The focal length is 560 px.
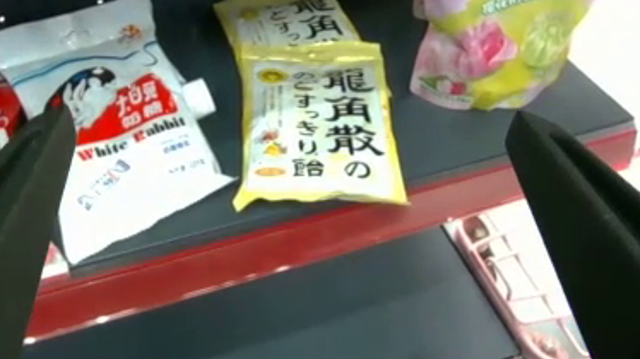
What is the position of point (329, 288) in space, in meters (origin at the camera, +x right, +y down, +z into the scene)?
(0.011, 0.157, 0.826)

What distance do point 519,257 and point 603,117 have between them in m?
0.389

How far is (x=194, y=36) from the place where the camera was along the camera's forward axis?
56.0 cm

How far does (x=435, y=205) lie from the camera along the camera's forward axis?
1.584ft

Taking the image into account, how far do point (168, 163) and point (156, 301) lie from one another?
104mm

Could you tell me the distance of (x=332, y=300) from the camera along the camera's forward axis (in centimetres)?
81.5

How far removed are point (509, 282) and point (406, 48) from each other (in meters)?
0.441

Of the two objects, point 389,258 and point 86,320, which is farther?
point 389,258

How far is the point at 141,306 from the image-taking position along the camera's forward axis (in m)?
0.405

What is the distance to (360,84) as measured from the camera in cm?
50.3

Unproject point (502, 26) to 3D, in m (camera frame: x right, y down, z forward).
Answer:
(0.149, -0.127, 0.480)

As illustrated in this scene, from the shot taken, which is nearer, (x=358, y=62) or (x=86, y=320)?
(x=86, y=320)

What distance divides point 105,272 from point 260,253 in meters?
0.115

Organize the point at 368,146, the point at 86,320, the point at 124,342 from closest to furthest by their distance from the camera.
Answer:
the point at 86,320, the point at 368,146, the point at 124,342

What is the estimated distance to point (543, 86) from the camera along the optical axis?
0.543 metres

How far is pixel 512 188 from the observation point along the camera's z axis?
20.16 inches

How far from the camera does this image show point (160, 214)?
0.408 metres

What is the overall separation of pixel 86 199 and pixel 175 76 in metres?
0.133

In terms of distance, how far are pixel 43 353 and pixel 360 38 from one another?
571mm

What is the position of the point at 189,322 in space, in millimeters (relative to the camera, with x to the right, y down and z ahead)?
(-182, 198, 769)

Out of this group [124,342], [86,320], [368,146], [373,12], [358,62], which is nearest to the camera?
[86,320]

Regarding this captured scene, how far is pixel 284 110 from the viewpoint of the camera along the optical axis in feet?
1.539

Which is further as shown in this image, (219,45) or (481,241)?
(481,241)
